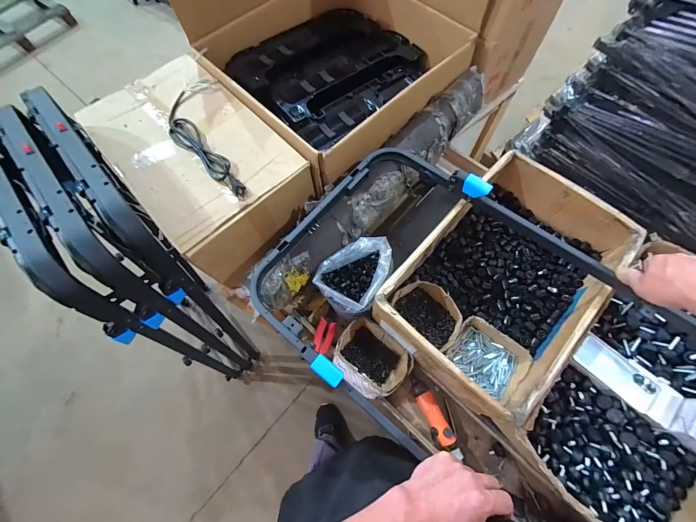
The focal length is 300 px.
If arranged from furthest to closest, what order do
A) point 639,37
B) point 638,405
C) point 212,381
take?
point 212,381 → point 639,37 → point 638,405

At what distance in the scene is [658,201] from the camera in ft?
3.805

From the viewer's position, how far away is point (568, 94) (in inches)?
46.63

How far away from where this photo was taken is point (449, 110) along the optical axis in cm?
79.3

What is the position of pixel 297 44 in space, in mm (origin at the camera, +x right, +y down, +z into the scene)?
(-153, -662, 910)

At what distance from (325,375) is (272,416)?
3.388 ft

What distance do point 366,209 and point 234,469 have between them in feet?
4.045

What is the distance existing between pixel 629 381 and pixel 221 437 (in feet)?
4.644

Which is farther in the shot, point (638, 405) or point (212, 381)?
point (212, 381)

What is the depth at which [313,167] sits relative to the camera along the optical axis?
2.246 feet

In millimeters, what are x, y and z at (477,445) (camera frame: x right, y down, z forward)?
(303, 431, 696)

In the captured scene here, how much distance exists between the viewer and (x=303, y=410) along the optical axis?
130.5cm

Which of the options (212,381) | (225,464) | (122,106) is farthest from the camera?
(212,381)

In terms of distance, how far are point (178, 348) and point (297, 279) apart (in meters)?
0.488

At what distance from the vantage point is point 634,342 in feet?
2.181

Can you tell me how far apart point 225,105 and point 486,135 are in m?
1.050

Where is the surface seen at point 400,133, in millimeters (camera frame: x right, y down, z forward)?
(136, -328, 768)

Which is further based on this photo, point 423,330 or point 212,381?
point 212,381

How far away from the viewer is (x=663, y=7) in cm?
89.1

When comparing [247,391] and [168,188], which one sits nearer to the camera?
[168,188]

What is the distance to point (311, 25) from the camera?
3.097ft

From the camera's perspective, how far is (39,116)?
545 mm

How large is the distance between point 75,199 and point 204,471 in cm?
127.1
